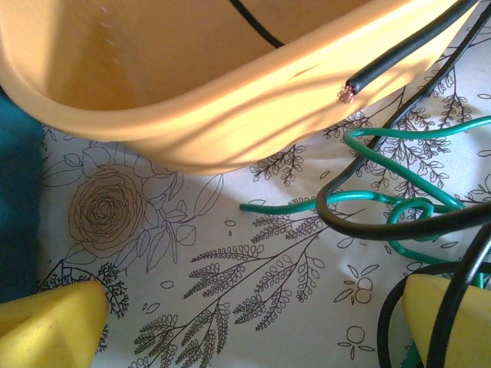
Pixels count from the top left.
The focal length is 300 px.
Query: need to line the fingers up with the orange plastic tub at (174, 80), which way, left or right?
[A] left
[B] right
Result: A
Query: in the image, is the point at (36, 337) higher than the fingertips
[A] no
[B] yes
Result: A
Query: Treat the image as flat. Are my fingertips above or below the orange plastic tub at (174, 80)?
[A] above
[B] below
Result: B
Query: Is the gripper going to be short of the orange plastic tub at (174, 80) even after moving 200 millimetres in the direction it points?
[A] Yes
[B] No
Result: B
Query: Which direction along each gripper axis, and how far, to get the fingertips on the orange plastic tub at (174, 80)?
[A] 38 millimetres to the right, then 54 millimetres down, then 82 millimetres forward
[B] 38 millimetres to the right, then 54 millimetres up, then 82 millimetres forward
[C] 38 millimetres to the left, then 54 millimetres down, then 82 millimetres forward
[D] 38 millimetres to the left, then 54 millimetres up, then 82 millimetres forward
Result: D
